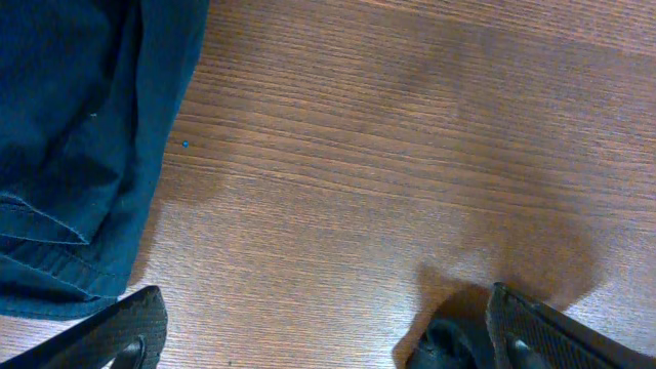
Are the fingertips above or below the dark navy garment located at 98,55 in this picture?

Below.

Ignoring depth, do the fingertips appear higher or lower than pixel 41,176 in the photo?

Lower.

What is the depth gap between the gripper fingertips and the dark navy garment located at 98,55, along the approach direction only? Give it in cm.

Approx. 7.4 centimetres.

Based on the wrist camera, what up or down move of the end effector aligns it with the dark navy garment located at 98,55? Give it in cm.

Up 6.0 centimetres.

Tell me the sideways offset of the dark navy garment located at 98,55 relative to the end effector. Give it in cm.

Left 9.4 centimetres.

